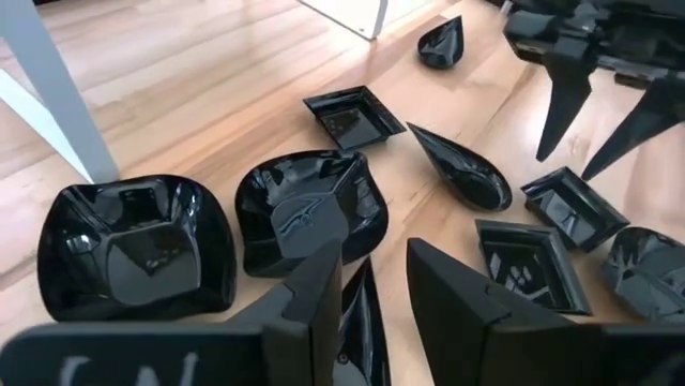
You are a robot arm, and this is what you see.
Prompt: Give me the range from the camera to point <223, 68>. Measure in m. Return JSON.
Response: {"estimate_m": 0.32}

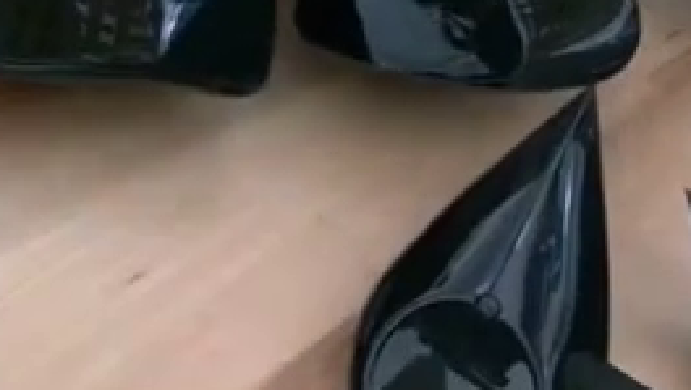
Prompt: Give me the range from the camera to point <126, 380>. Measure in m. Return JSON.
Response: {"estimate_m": 0.15}

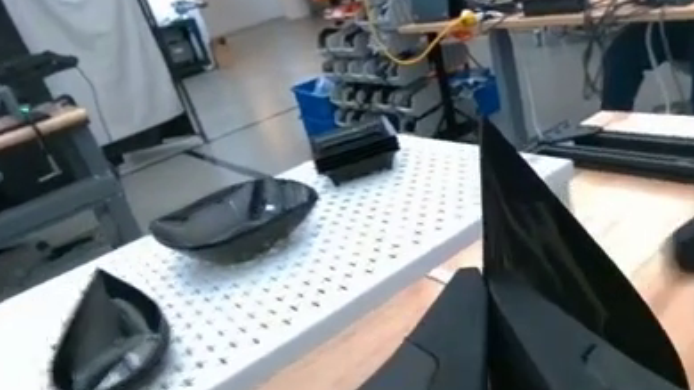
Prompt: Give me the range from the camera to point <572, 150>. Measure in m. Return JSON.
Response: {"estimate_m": 0.69}

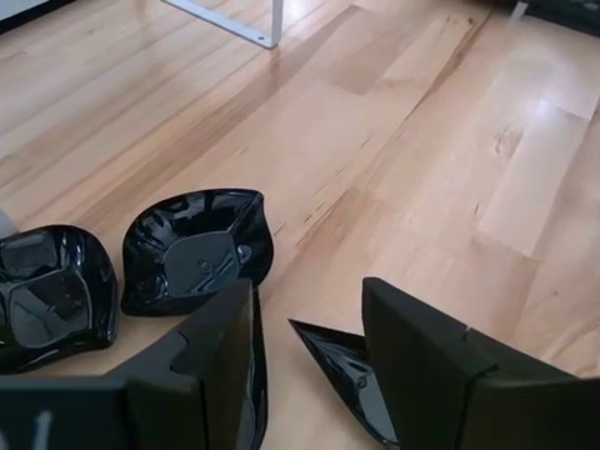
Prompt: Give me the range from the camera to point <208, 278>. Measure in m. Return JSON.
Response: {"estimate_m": 0.26}

